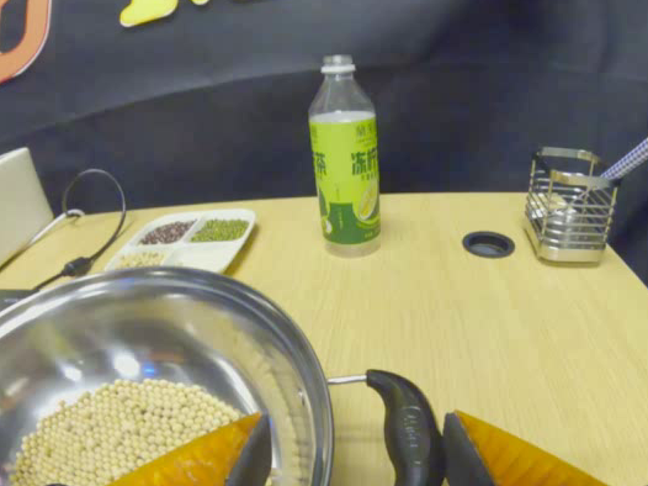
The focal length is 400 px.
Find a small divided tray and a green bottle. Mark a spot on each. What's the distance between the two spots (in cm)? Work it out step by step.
Small divided tray: at (211, 252), depth ≈ 40.1 cm
Green bottle: at (343, 122), depth ≈ 32.6 cm
Offset in the image plane ≈ 19.0 cm
Depth offset = 40.1 − 32.6 = 7.5 cm
Straight-line distance = √(offset in the image plane² + depth offset²) = √(19.0² + 7.5²) = 20.4 cm
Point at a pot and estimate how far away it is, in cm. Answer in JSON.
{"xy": [162, 323], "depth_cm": 24.6}
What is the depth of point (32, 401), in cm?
20.1
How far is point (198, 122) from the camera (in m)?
0.596
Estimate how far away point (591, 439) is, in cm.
18.8
